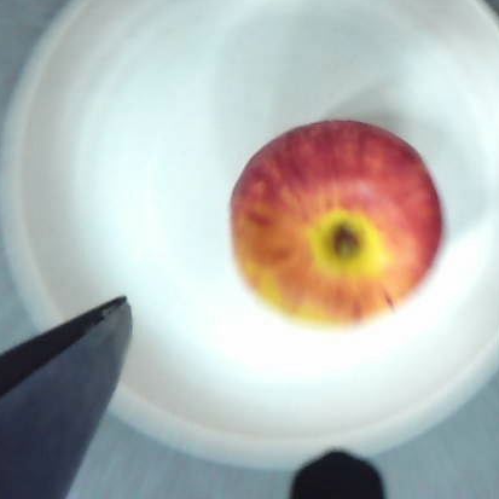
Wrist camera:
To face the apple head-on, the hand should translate 0.1 inches to the right and 0.6 inches up.
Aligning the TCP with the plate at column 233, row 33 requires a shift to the left.
